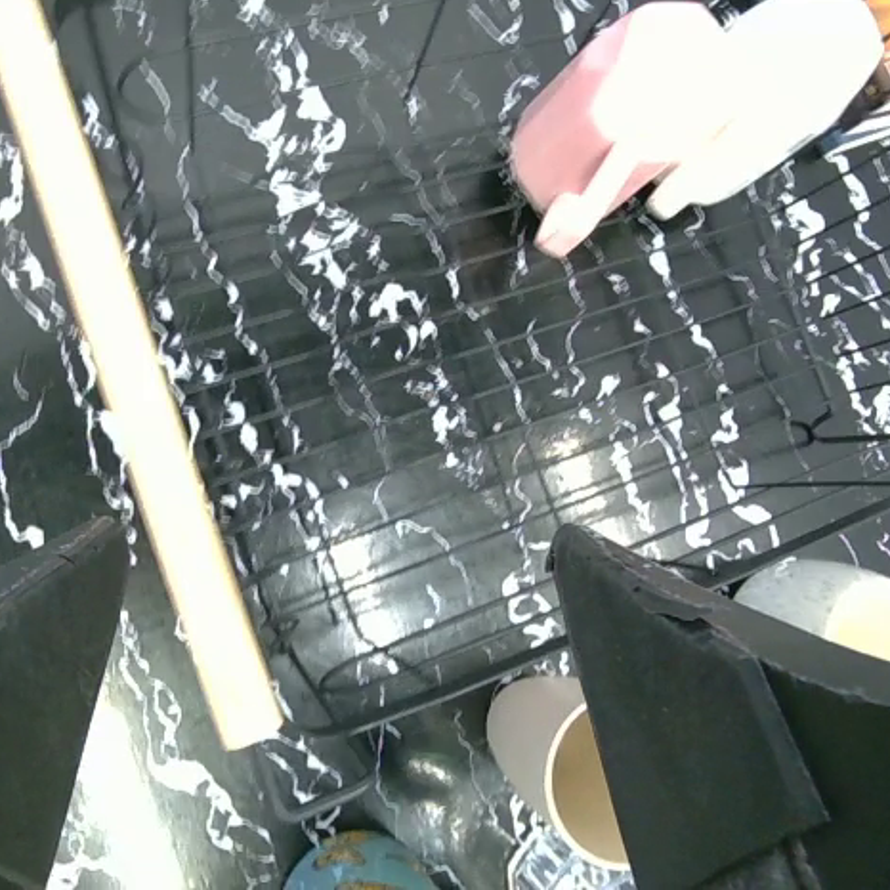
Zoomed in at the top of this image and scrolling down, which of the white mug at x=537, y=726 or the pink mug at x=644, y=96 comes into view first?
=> the pink mug
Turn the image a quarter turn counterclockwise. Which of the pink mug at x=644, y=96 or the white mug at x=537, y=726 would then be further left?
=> the pink mug
